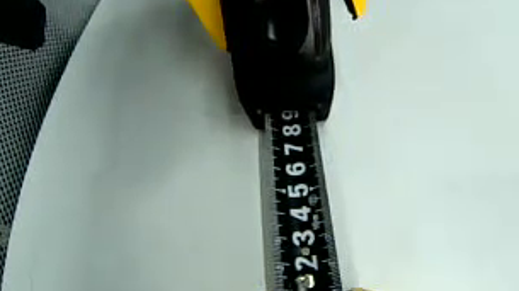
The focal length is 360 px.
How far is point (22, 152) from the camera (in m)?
0.19
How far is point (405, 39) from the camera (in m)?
0.21
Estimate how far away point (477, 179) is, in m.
0.15
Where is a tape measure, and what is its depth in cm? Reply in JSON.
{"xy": [305, 281], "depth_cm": 11.6}
